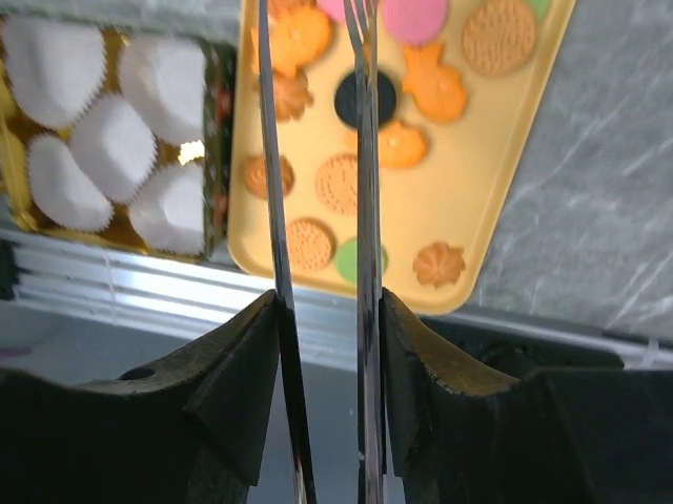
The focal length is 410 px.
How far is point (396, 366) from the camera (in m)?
0.094
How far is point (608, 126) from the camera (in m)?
0.305
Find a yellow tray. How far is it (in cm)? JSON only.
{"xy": [473, 210], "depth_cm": 34.0}
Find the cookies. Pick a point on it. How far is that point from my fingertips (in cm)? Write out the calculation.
Where the fingertips would meet: pixel (329, 300), depth ≈ 14.9 cm
Cookies: pixel (339, 184), depth ≈ 33.6 cm
Forward = object depth − fingertip depth = 33.6 − 14.9 = 18.7 cm
Right of the fingertips ≈ 0.1 cm
Down from the fingertips ≈ -7.2 cm
Distance = √(forward² + right² + down²) = √(18.7² + 0.1² + (-7.2)²) = 20.0 cm
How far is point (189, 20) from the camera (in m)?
0.310
